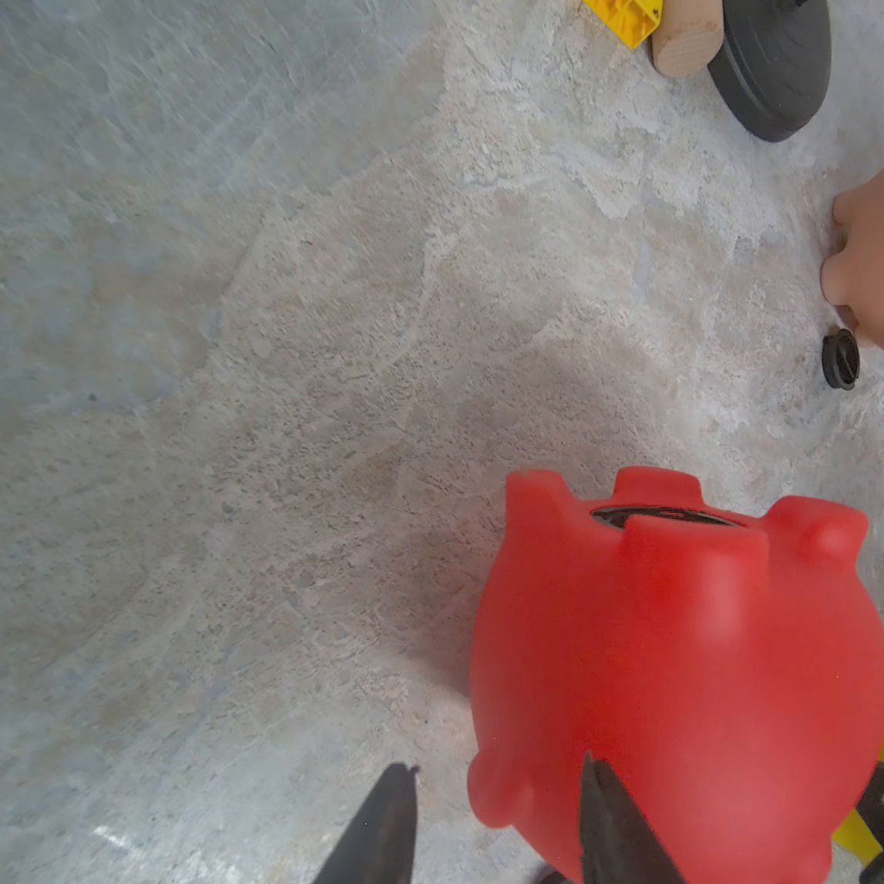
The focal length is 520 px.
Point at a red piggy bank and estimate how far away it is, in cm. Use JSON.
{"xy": [680, 643], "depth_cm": 10.0}
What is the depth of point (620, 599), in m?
0.104
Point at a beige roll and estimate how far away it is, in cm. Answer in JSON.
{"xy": [690, 30], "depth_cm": 21.1}
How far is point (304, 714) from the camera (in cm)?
14.4
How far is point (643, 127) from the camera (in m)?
0.225
